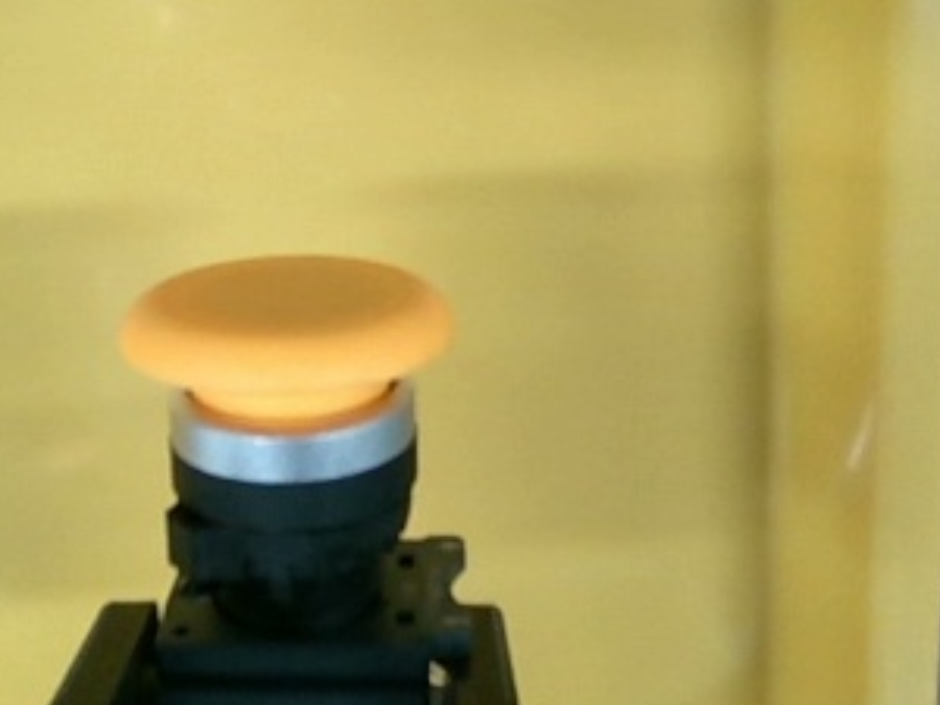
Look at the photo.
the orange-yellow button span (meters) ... 0.036
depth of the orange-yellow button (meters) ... 0.133
